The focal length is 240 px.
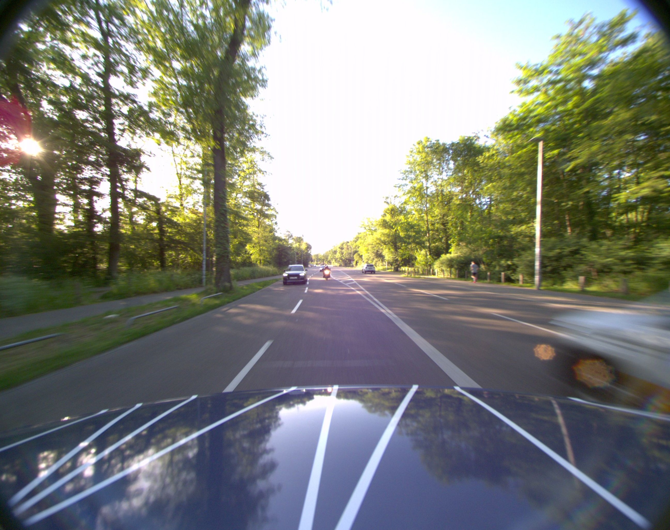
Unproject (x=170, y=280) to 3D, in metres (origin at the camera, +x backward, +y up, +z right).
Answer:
(-14.18, -0.80, -10.01)

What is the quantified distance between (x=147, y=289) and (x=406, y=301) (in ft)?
42.3

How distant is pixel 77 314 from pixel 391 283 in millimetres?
17740

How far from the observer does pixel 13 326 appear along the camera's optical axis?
6421 mm

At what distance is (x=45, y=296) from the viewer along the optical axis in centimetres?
788

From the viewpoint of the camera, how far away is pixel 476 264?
18886 millimetres

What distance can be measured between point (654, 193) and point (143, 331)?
2098 centimetres

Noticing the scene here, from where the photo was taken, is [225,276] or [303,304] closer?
[303,304]

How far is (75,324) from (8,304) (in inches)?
94.8

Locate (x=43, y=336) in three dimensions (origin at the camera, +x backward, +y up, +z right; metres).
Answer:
(-5.65, -1.65, -7.05)

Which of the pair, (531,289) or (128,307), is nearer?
(128,307)

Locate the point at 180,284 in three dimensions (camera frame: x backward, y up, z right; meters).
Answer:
(-14.33, -1.04, -9.47)

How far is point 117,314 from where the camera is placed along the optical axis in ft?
25.0

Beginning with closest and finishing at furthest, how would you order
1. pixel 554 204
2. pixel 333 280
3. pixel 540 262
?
pixel 540 262 < pixel 554 204 < pixel 333 280

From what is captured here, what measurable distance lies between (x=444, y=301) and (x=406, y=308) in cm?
265

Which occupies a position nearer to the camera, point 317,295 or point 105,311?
point 105,311

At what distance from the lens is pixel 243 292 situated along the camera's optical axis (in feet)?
44.8

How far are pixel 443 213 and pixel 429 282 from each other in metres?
19.6

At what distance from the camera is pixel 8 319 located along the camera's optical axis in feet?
22.8

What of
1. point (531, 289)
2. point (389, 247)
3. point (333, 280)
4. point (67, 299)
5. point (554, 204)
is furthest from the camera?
point (389, 247)

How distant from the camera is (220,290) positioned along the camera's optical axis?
11.7 meters

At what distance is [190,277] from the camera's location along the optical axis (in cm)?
1600

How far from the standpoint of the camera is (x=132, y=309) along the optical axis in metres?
8.97
